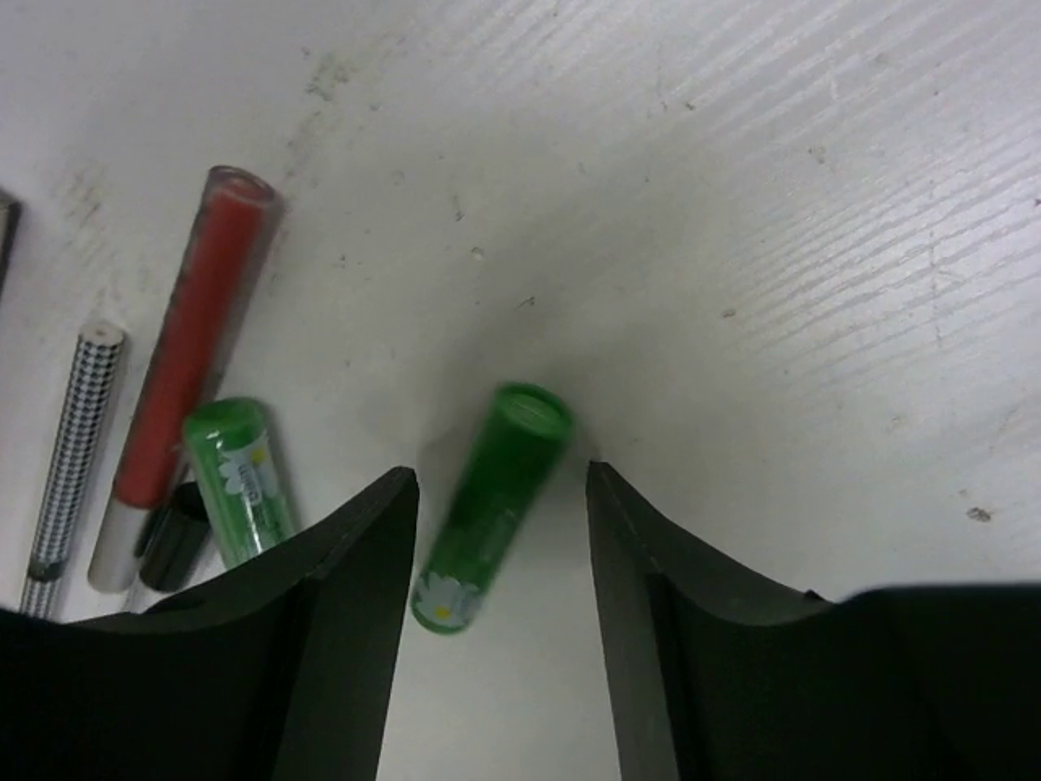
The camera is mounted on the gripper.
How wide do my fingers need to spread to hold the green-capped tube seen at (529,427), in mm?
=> Measured across, the green-capped tube seen at (529,427) comes to 16 millimeters.
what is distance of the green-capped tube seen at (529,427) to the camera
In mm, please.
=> The photo places the green-capped tube seen at (529,427) at a depth of 135 millimeters.
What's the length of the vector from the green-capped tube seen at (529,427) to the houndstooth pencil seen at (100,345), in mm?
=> The vector from the green-capped tube seen at (529,427) to the houndstooth pencil seen at (100,345) has a length of 107 millimeters.
